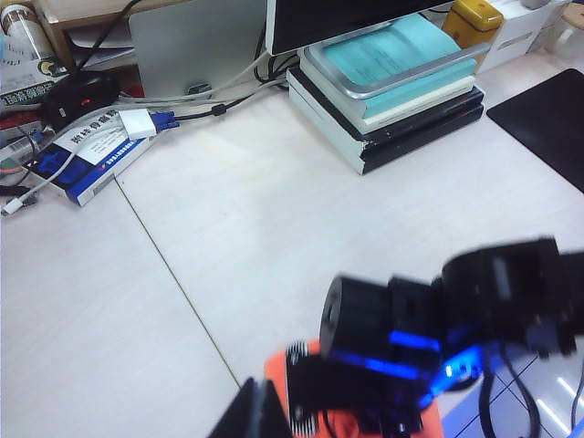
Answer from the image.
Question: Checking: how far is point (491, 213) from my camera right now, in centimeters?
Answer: 65.0 centimeters

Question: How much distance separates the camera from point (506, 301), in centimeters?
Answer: 23.4 centimeters

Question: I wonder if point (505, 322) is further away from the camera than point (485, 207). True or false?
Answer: false

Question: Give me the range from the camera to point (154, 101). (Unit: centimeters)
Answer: 64.0 centimeters

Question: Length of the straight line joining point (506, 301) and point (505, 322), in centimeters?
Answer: 1.2 centimeters

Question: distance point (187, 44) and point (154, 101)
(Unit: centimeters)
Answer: 10.0 centimeters

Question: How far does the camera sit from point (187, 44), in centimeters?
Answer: 62.3 centimeters

